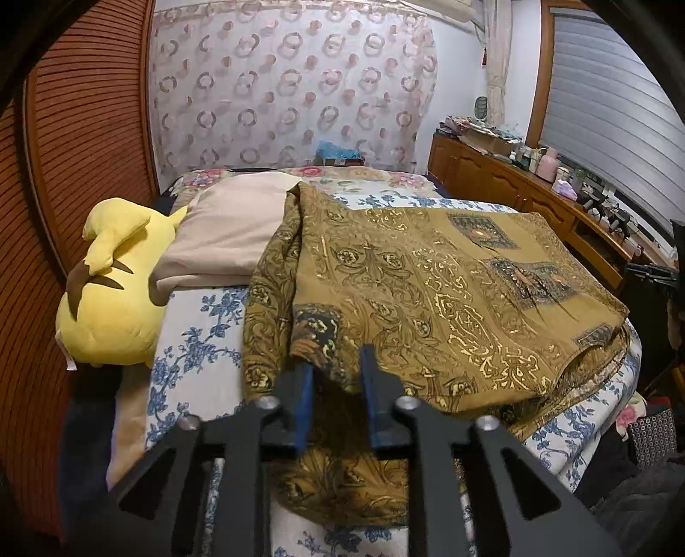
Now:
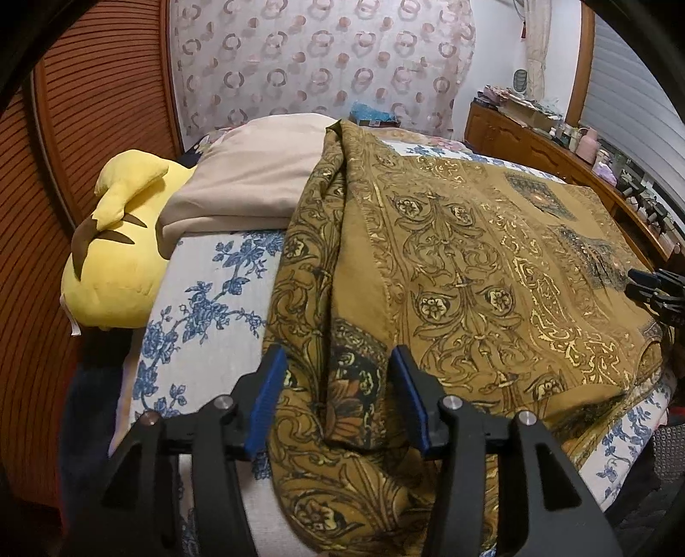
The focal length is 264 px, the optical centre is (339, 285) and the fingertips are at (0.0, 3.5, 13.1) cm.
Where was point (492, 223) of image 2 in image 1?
[420, 266]
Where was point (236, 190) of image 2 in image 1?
[214, 253]
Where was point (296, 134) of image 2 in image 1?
[261, 196]
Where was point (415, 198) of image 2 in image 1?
[353, 249]
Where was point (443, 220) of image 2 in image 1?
[376, 266]
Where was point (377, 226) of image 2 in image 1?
[322, 269]
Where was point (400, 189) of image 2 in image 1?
[342, 241]
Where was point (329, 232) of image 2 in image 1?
[287, 287]
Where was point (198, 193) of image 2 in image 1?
[184, 255]
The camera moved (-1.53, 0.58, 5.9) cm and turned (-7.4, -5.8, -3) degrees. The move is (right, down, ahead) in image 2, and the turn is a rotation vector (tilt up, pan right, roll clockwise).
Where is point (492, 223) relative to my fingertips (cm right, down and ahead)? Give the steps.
In image 1: (420, 266)
Lens distortion: too large to triangulate
Depth by eye ≈ 19.0 cm
Right of the camera ≈ 12.9 cm
Down from the camera ≈ -5.2 cm
From the fingertips = (right, down, depth) - fingertips = (12.9, -5.2, 19.0) - (0.0, 3.5, 13.1) = (12.9, -8.7, 5.9) cm
Between the fingers? no
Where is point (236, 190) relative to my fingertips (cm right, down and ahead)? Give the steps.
In image 1: (214, 253)
Lens distortion: too large to triangulate
Depth by eye ≈ 18.9 cm
Right of the camera ≈ -8.2 cm
Down from the camera ≈ -7.5 cm
From the fingertips = (right, down, depth) - fingertips = (-8.2, -7.5, 18.9) - (0.0, 3.5, 13.1) = (-8.2, -11.0, 5.8) cm
Between the fingers? no
